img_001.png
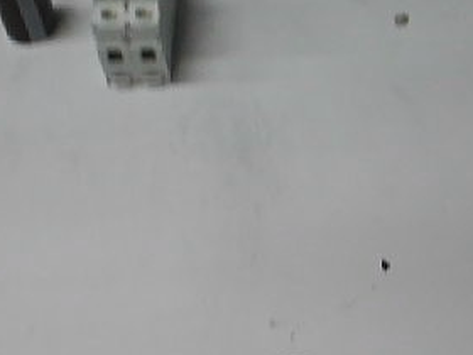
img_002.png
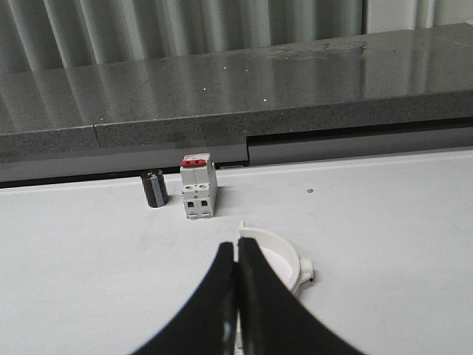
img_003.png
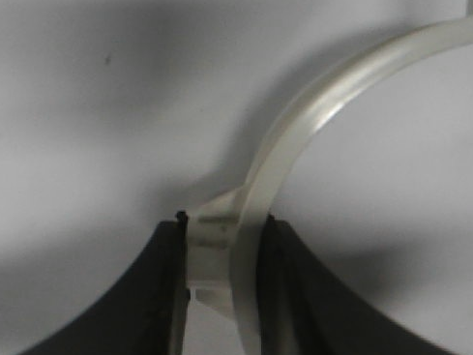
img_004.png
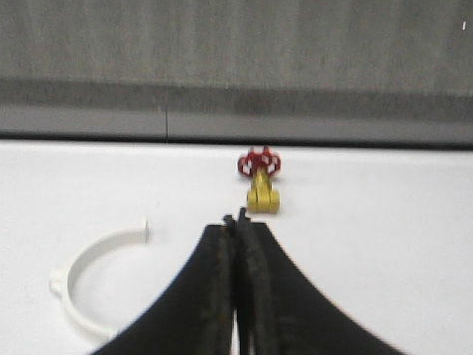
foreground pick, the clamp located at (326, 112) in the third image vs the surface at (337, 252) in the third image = The clamp located at (326, 112) in the third image
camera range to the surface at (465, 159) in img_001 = 16.3 in
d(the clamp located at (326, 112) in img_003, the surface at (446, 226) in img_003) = 3.1 in
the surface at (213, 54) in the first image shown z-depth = 18.8 in
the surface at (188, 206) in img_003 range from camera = 5.5 in
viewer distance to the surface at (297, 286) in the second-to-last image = 3.5 in
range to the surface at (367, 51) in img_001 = 18.5 in
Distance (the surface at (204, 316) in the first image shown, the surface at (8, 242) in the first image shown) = 4.1 in
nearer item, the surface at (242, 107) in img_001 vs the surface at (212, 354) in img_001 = The surface at (212, 354) in img_001
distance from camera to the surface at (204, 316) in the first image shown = 14.4 in
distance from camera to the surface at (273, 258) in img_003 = 4.2 in
